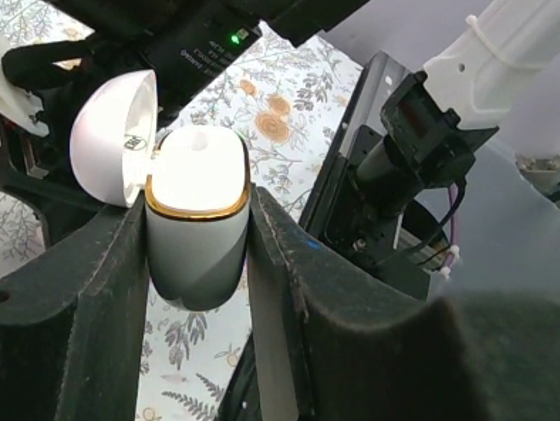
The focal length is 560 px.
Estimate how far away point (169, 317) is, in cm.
38.6
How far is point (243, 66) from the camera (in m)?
0.63
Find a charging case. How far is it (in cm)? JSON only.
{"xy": [196, 184], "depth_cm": 11.8}
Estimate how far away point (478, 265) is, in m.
0.58
